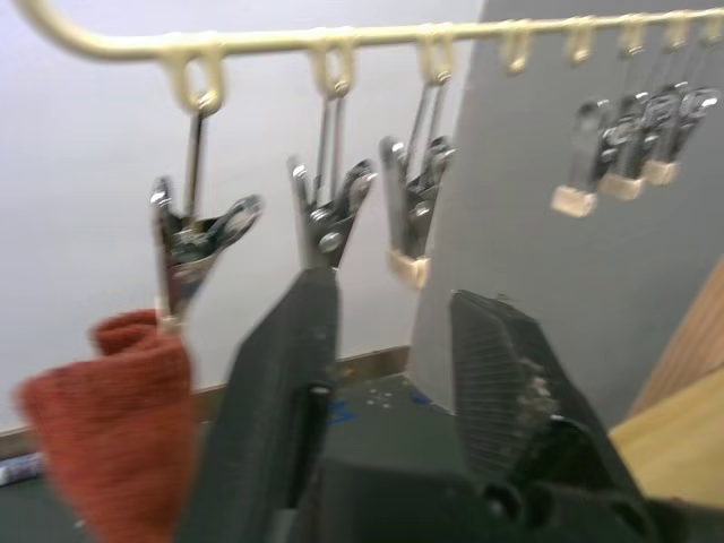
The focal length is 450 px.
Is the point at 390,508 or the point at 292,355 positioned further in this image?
the point at 292,355

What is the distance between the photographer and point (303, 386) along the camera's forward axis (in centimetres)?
6.5

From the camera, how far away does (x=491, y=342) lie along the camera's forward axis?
81mm

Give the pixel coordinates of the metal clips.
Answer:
(329,221)

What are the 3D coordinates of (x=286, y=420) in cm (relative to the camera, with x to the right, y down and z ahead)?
(-1.0, 2.1, 6.1)

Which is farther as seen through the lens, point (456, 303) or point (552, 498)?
point (456, 303)

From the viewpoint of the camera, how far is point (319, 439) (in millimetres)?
63

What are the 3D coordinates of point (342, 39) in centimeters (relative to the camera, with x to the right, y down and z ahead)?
(-0.7, -8.1, 15.6)

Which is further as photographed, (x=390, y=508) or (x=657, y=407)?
(x=657, y=407)

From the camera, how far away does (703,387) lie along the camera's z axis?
0.359m

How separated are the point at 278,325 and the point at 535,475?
4.7 centimetres

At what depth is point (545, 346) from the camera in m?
0.078

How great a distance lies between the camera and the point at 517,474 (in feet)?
0.219

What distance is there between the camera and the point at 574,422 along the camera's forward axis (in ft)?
0.211

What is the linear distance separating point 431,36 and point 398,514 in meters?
0.188

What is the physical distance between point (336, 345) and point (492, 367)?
28 millimetres

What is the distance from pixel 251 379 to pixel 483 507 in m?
0.036

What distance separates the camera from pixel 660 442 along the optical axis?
12.57 inches
